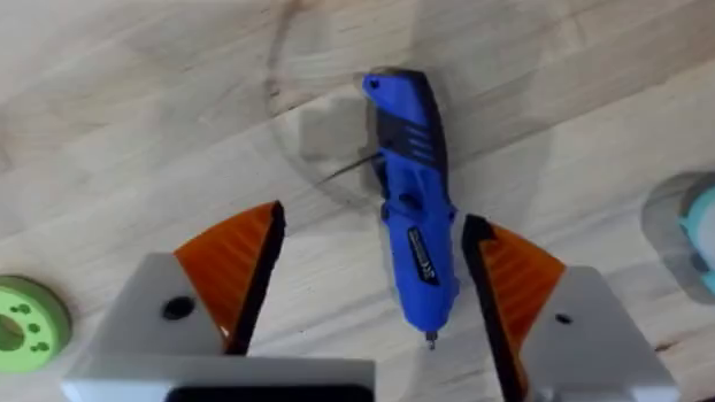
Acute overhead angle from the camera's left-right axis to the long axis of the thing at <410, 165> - 79°
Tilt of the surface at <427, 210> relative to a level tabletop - 11°
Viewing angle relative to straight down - 19°
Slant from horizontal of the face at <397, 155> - 17°
